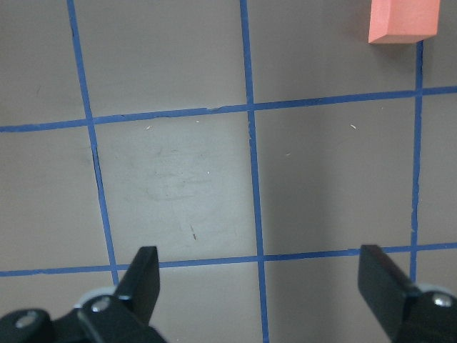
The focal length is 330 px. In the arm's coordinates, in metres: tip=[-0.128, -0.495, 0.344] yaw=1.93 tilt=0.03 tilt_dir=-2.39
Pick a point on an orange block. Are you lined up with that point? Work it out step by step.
Orange block: pixel (398, 21)
Going straight down, the gripper lands at: (249, 154)
Error right in the picture: about 0.180 m
Error up in the picture: about 0.170 m
Picture right, in the arm's axes = (cos(yaw), sin(yaw)) = (cos(1.93), sin(1.93)) = (-0.352, 0.936)
Picture up, in the arm's axes = (-sin(yaw), cos(yaw)) = (-0.936, -0.352)
Move = error right * picture right + error up * picture up = 0.180 * (-0.352, 0.936) + 0.170 * (-0.936, -0.352) = (-0.222, 0.109) m
New position = tip + move = (-0.128, -0.495) + (-0.222, 0.109) = (-0.350, -0.386) m
Distance to move = sqrt((-0.222)^2 + 0.109^2) = 0.247 m
Lined up (within 0.02 m)? 0.247 >= 0.02, so no
